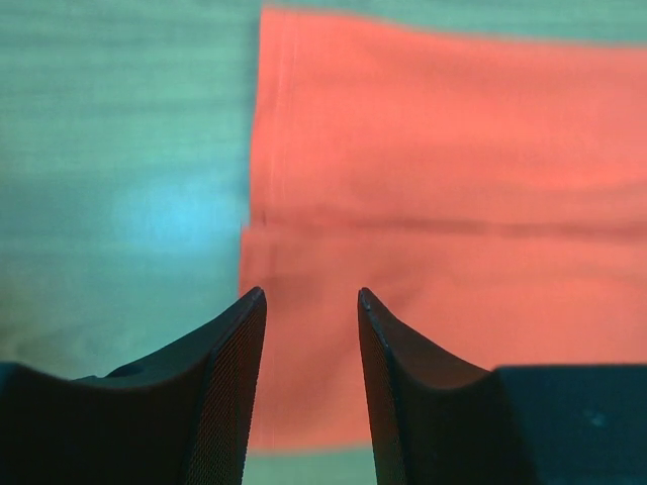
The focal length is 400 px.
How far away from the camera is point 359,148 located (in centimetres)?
19.3

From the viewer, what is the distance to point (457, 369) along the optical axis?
7.2 cm

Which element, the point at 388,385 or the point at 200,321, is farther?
the point at 200,321

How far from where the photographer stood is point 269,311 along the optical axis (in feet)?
0.652

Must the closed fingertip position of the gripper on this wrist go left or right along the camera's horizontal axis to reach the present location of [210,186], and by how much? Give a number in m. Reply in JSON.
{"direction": "left", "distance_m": 0.051}

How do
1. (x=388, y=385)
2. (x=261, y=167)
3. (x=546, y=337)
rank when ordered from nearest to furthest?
(x=388, y=385)
(x=261, y=167)
(x=546, y=337)

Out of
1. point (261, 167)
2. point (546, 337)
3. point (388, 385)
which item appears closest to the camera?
point (388, 385)

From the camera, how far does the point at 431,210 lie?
19.7cm

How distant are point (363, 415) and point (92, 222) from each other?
0.544ft

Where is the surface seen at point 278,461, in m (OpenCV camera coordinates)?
(-0.026, 0.116, 0.212)

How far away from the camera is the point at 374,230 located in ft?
0.661

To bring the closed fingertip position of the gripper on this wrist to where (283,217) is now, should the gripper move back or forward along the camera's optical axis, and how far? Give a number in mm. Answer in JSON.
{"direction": "forward", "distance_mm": 45}

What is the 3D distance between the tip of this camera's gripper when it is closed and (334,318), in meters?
0.055

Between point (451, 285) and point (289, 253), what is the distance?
0.086m

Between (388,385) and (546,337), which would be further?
(546,337)

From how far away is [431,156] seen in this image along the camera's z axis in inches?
7.73

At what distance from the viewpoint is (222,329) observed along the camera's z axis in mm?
100

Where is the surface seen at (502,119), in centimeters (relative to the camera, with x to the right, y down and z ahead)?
(8.9, -6.5, 19.9)

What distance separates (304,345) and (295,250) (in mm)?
47

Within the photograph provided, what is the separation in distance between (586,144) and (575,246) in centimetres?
5.3

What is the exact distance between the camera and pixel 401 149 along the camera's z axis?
0.195m

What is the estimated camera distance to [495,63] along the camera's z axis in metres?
0.194

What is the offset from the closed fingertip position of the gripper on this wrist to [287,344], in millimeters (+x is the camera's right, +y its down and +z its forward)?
(-13, 29, 45)

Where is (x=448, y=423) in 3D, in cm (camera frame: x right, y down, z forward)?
(1.4, 2.0, 4.5)

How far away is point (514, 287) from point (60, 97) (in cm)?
24.6

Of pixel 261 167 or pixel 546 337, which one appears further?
pixel 546 337

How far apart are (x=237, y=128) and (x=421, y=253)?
0.111 meters
